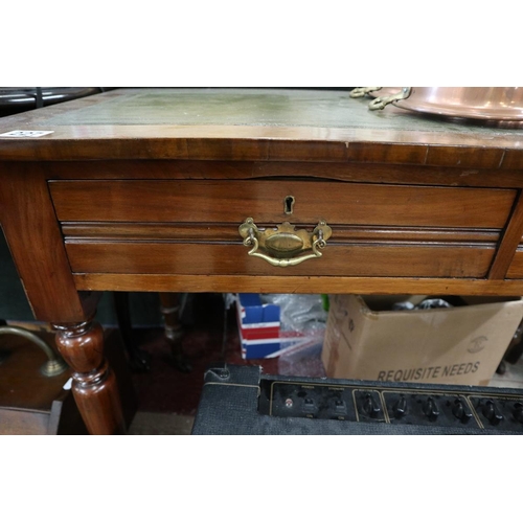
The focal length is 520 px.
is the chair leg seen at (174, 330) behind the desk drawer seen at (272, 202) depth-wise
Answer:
yes
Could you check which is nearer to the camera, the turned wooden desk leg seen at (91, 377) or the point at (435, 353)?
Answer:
the turned wooden desk leg seen at (91, 377)
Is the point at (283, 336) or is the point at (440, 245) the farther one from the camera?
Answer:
the point at (283, 336)
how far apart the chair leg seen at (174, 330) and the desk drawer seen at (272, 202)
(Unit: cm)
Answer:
54 centimeters
